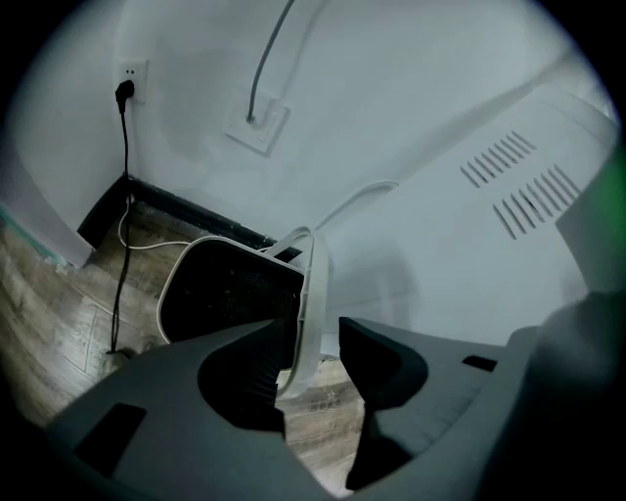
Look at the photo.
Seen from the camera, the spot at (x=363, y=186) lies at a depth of 27 cm.
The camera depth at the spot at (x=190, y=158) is 21 cm.
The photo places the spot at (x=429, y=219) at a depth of 19 cm.
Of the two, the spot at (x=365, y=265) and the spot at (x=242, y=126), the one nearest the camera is the spot at (x=242, y=126).
